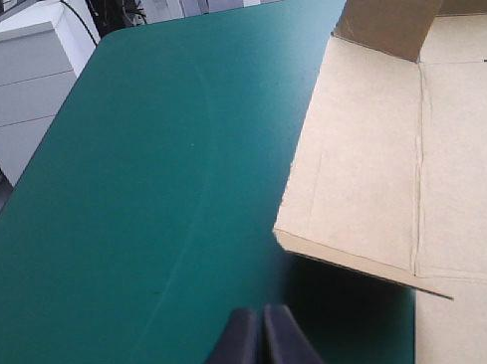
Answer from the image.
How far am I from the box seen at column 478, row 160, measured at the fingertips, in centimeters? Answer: The box seen at column 478, row 160 is 31.7 cm away.
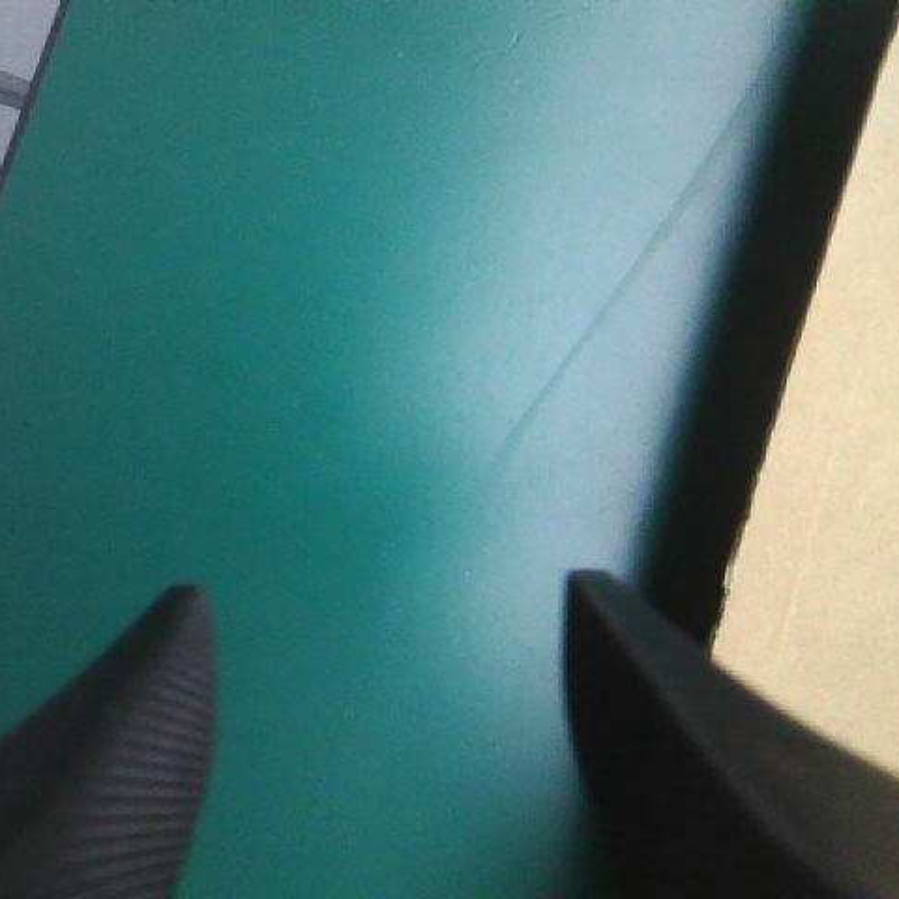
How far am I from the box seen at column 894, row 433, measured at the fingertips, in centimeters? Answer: The box seen at column 894, row 433 is 18.9 cm away.
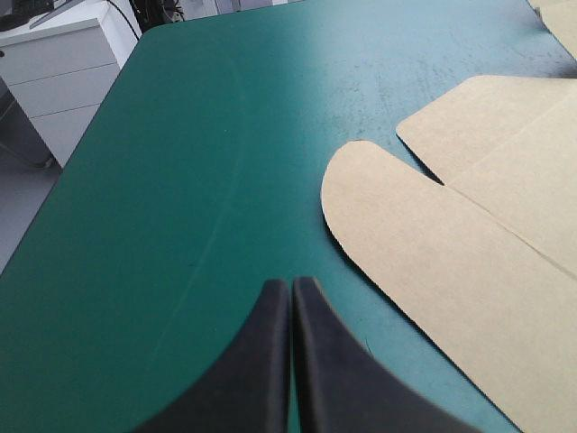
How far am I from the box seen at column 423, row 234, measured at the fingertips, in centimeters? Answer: The box seen at column 423, row 234 is 22.7 cm away.
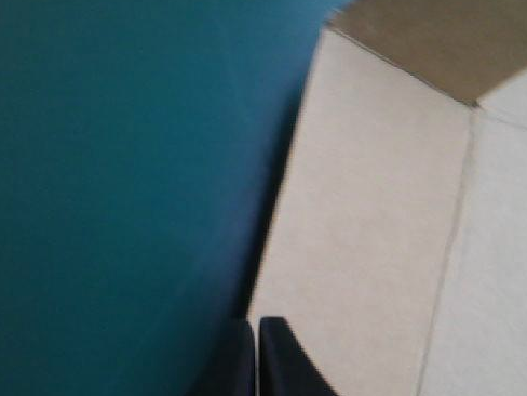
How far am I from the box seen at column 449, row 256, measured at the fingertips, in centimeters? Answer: The box seen at column 449, row 256 is 18.6 cm away.
